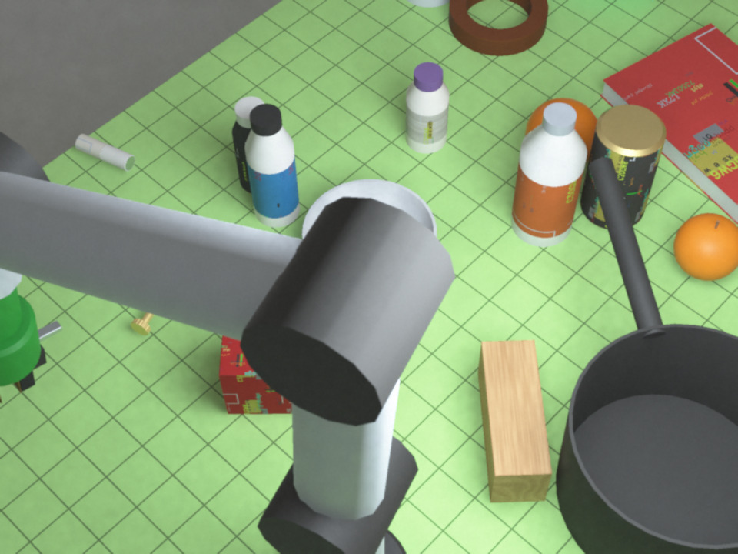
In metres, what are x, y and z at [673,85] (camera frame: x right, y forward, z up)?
(0.331, 1.276, 0.207)

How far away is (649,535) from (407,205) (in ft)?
1.43

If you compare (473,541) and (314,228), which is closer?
(314,228)

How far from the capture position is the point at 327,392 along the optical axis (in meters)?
0.60

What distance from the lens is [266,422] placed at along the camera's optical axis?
1075mm

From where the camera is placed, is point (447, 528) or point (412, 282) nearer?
point (412, 282)

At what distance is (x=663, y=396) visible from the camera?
1.08 metres

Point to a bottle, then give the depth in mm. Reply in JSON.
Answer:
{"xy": [271, 168], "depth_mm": 1127}

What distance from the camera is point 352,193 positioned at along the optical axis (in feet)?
3.90

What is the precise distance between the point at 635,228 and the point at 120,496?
571 millimetres

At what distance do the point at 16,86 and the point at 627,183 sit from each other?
145.6cm

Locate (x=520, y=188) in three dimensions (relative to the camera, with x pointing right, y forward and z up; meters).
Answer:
(0.146, 1.140, 0.085)

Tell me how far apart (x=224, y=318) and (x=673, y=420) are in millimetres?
566

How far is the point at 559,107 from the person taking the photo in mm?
1076

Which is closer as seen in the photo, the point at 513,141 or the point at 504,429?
the point at 504,429

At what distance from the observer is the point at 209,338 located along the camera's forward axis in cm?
112.8

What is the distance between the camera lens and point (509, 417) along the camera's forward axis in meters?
1.01

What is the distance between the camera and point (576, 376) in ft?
3.60
